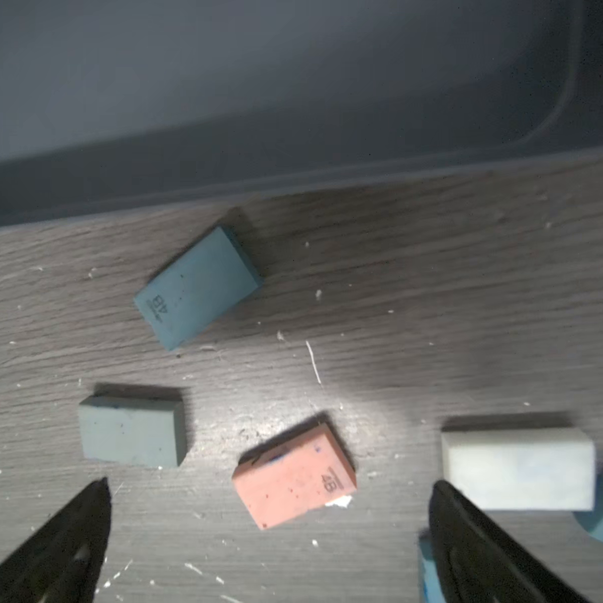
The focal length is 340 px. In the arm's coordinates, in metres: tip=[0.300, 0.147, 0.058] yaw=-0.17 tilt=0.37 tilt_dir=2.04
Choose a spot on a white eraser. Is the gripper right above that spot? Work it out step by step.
White eraser: pixel (515, 470)
Going straight down, the gripper lands at: (302, 418)
Error right in the image ≈ 0.075 m
Error up in the image ≈ -0.005 m
Image right, in the arm's axes = (cos(yaw), sin(yaw)) = (cos(-0.17), sin(-0.17)) = (0.986, -0.169)
Image up, in the arm's axes = (-sin(yaw), cos(yaw)) = (0.169, 0.986)
Move = error right · image right + error up · image up = 0.075 · (0.986, -0.169) + (-0.005) · (0.169, 0.986) = (0.073, -0.018) m
New position = tip + move = (0.300, 0.147) + (0.073, -0.018) = (0.373, 0.129) m
Length of the move = √(0.073² + (-0.018)²) = 0.075 m
Lined up (within 0.02 m)? 0.075 ≥ 0.02, so no
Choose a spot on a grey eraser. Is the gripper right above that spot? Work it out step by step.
Grey eraser: pixel (133, 432)
Going straight down, the gripper lands at: (302, 418)
Error right in the image ≈ -0.071 m
Error up in the image ≈ -0.009 m
Image right, in the arm's axes = (cos(yaw), sin(yaw)) = (cos(-0.17), sin(-0.17)) = (0.986, -0.169)
Image up, in the arm's axes = (-sin(yaw), cos(yaw)) = (0.169, 0.986)
Move = error right · image right + error up · image up = -0.071 · (0.986, -0.169) + (-0.009) · (0.169, 0.986) = (-0.072, 0.003) m
New position = tip + move = (0.300, 0.147) + (-0.072, 0.003) = (0.228, 0.150) m
Length of the move = √((-0.072)² + 0.003²) = 0.072 m
Lined up (within 0.02 m)? 0.072 ≥ 0.02, so no
